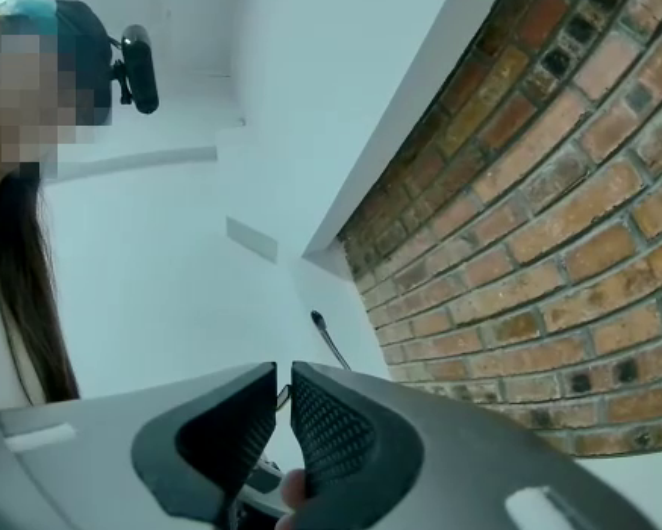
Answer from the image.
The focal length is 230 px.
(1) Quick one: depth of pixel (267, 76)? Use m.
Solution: About 0.748m from the camera.
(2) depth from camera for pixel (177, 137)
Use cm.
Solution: 93.2cm.
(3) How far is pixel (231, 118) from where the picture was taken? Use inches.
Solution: It's about 45.0in away.
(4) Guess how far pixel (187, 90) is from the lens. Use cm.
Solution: Pixel (187, 90) sits about 114.5cm away.
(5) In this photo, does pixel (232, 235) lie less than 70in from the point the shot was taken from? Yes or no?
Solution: yes
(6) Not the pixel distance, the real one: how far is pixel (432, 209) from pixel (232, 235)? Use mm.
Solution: Roughly 712mm in a straight line.
